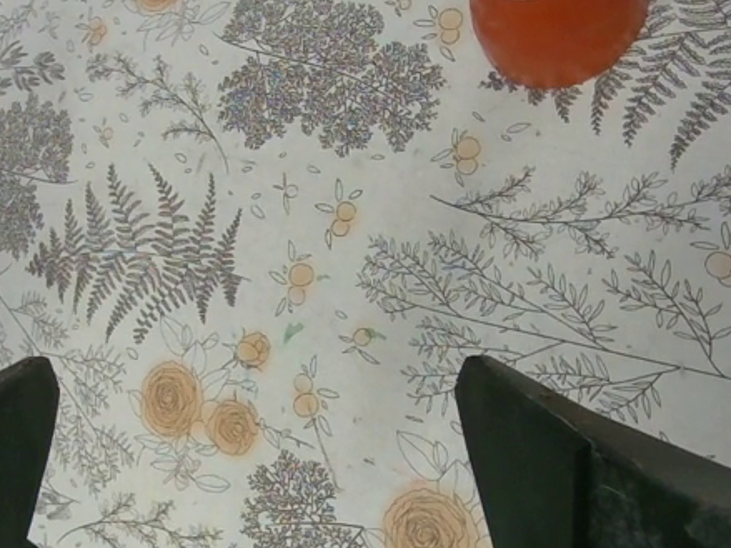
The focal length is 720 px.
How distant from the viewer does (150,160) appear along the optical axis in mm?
389

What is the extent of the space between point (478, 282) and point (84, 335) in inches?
8.89

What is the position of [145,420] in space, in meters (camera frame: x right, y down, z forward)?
(-0.117, 0.078, 0.370)

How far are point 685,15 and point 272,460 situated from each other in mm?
252

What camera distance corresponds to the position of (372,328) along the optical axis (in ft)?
1.070

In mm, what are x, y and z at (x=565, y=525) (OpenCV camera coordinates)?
(27, 35, 103)

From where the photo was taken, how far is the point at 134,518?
366mm

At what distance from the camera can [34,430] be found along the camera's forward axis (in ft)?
0.421

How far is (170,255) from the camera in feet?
1.232

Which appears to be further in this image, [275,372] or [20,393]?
[275,372]

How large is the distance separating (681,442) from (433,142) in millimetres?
153

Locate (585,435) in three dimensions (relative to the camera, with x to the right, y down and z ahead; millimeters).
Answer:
(29, 22, 103)

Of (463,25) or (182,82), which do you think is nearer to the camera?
(463,25)

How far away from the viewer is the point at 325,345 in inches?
13.16

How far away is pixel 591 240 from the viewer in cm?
29.5

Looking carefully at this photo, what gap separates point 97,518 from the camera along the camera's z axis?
37.6cm

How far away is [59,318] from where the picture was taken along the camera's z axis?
1.324 ft

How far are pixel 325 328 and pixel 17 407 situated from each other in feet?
0.723

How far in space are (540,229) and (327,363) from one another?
110mm

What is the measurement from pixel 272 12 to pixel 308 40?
0.030 meters

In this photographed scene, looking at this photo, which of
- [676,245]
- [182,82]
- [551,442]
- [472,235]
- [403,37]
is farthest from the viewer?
[182,82]

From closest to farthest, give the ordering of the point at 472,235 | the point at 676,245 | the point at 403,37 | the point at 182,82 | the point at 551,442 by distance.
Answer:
the point at 551,442
the point at 676,245
the point at 472,235
the point at 403,37
the point at 182,82

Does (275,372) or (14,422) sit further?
(275,372)
